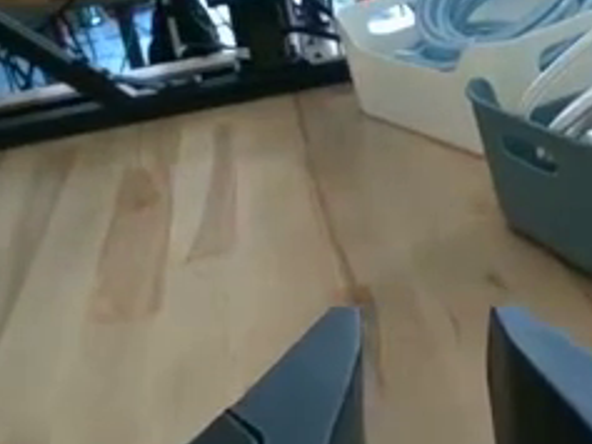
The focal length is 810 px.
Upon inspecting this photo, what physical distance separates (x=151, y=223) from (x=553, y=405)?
47.5 cm

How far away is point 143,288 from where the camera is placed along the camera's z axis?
46.8cm

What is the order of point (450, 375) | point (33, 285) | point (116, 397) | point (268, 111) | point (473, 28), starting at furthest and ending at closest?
point (268, 111)
point (473, 28)
point (33, 285)
point (116, 397)
point (450, 375)

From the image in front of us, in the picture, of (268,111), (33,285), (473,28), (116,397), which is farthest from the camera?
(268,111)

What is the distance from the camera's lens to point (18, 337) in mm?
446

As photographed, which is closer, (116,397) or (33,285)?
(116,397)

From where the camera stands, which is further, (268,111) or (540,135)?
(268,111)

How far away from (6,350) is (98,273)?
0.251 ft

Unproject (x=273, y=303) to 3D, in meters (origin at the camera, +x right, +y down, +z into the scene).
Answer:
(-0.011, 0.042, 0.427)

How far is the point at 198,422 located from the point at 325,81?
449 mm

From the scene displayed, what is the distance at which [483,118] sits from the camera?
0.416m

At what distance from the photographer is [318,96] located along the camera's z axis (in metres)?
0.713

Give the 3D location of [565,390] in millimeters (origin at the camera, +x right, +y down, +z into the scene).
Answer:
(28, 17, 81)

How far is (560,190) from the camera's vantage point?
1.229ft

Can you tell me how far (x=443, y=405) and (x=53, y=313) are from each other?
0.766 ft

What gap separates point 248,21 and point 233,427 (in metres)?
0.676

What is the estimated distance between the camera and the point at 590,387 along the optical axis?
81mm

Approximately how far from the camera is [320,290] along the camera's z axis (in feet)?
1.405

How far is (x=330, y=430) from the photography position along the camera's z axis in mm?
72

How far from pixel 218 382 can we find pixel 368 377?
0.227 ft

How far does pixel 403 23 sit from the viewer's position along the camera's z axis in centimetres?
65.2

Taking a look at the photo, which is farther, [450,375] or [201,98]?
[201,98]

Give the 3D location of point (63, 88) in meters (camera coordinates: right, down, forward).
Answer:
(-0.219, -0.127, 0.796)
